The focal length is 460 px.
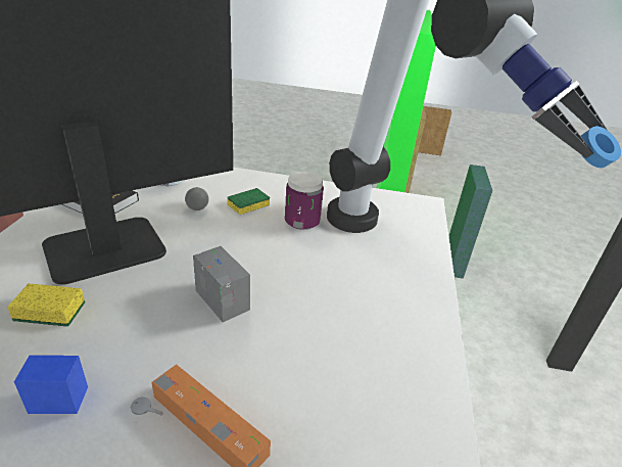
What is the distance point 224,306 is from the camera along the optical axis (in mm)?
809

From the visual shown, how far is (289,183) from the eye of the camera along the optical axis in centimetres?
105.7

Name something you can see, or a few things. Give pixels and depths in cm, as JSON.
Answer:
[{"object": "sponge", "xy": [248, 200], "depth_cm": 114.5}, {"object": "jar", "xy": [303, 200], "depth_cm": 105.1}, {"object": "monitor", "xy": [102, 110], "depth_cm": 83.4}]

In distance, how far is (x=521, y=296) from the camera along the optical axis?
2.417m

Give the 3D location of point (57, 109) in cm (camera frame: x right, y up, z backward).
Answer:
(-43.4, 21.2, -79.4)

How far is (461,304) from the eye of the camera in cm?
233.3

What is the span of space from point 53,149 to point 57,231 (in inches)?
10.44

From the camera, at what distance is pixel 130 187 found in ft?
3.073

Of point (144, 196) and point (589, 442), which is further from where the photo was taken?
point (589, 442)

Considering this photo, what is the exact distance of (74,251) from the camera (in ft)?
3.113

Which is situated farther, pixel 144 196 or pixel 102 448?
pixel 144 196

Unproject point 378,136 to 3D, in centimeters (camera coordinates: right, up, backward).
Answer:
(14.3, 20.6, -98.4)

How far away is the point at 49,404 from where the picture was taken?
64.3cm

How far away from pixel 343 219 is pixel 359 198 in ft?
0.196

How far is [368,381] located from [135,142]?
61.8 cm

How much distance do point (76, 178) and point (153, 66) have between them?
247 millimetres

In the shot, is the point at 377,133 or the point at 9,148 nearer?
the point at 9,148

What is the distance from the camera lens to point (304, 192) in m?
1.045
